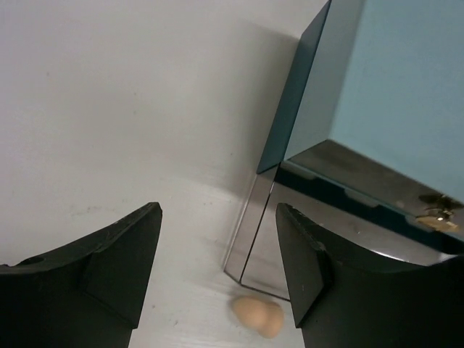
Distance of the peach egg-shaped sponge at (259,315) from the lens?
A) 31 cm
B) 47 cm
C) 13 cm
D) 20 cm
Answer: A
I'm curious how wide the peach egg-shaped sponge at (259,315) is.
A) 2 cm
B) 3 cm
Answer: B
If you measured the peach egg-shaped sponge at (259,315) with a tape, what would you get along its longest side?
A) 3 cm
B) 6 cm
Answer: B
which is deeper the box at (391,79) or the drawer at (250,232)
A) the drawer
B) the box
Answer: A
